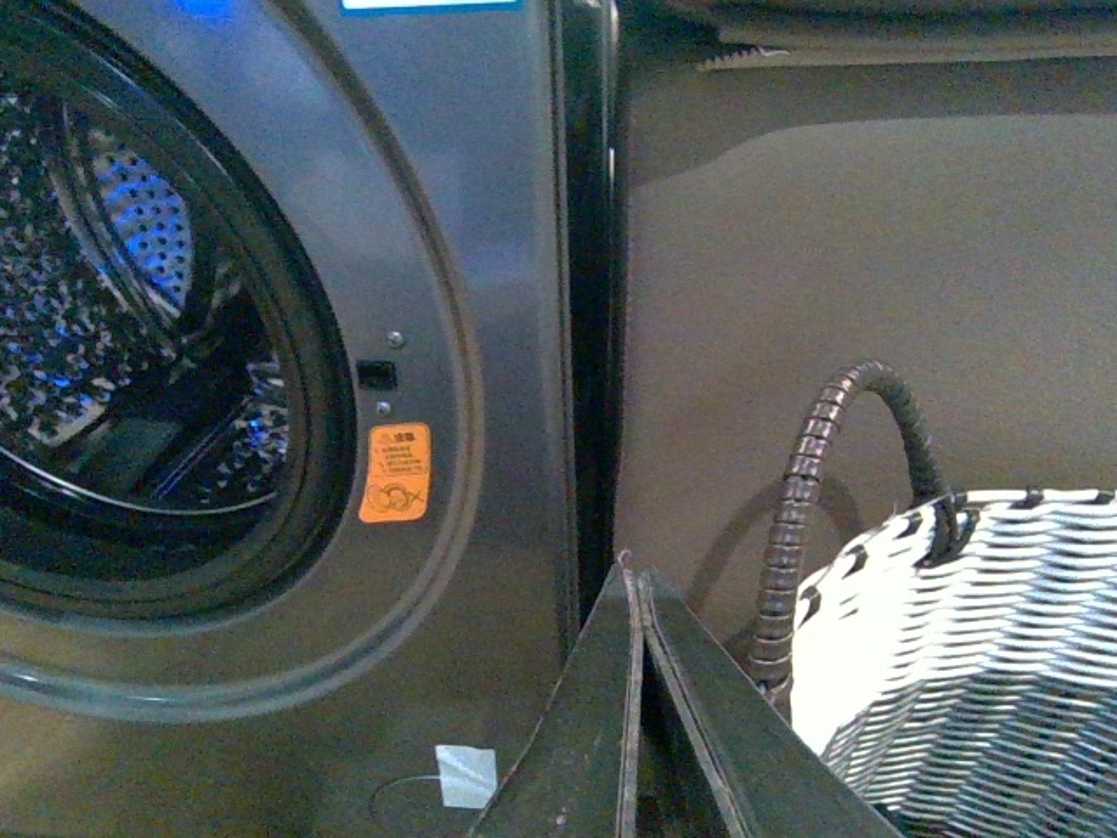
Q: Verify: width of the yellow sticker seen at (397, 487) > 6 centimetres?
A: Nope.
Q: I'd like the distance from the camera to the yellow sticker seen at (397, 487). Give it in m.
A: It's roughly 0.359 metres from the lens.
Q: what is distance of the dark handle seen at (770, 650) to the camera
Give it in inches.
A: 8.1 inches.
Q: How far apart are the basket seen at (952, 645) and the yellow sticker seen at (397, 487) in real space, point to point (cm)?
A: Best guess: 29.5 centimetres.
